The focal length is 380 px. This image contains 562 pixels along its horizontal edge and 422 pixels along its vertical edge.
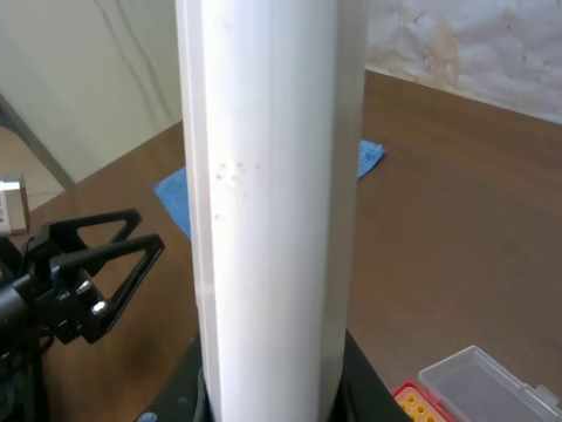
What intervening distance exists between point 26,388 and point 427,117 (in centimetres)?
66.6

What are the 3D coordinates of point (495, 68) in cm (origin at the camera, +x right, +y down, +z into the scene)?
(30.9, -20.5, 55.8)

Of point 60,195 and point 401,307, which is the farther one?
point 60,195

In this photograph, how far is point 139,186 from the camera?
73.3cm

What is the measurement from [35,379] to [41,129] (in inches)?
50.29

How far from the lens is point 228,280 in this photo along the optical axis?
60 mm

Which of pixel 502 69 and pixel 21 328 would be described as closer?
pixel 21 328

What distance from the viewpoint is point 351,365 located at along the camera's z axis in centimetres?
8.1

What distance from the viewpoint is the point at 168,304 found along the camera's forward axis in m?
0.503

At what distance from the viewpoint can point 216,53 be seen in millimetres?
52

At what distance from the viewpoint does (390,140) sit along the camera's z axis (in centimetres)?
60.5

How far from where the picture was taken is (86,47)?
1426 mm

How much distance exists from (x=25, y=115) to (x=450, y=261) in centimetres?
154.7

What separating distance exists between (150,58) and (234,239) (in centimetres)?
173.3

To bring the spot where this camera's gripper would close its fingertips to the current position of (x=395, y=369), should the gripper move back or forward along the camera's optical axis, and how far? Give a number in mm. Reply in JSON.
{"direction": "forward", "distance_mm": 265}

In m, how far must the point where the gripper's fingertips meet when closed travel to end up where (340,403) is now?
0.027

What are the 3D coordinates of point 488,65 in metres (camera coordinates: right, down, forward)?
(0.303, -0.213, 0.565)

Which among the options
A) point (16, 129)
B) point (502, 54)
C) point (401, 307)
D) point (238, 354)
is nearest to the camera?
point (238, 354)

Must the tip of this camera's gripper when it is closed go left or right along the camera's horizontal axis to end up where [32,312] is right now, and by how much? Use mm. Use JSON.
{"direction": "left", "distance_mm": 193}

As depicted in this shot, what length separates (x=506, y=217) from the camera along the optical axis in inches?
17.51

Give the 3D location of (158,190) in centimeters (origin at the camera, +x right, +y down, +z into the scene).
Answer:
(-22.6, -3.8, 70.0)

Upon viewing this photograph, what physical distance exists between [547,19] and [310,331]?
0.576m

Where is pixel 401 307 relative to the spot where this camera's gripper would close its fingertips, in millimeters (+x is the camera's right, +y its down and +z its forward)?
(128, 67, 308)

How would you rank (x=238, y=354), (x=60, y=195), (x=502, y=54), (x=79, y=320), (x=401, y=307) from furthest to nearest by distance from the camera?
(x=60, y=195)
(x=502, y=54)
(x=401, y=307)
(x=79, y=320)
(x=238, y=354)

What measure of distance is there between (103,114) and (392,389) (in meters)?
1.574

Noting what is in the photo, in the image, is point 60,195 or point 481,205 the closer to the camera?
point 481,205

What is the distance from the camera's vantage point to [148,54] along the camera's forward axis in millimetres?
1566
